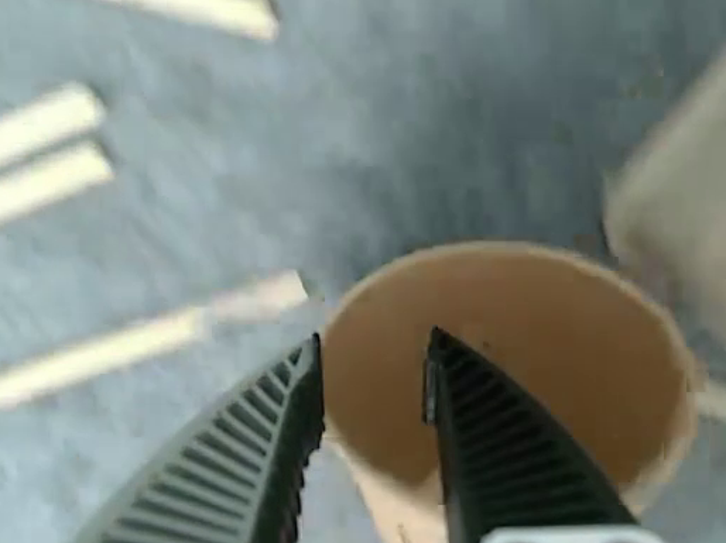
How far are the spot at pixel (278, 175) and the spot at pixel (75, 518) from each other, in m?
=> 0.143 m
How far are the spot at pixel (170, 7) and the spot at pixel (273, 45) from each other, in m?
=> 0.026 m
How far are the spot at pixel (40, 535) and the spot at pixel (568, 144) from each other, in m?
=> 0.218 m
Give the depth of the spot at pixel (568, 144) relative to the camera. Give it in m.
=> 0.171 m
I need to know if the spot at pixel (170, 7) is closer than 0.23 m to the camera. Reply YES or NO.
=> YES
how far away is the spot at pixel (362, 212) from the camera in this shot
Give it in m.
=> 0.180 m
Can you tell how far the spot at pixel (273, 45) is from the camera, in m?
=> 0.161 m
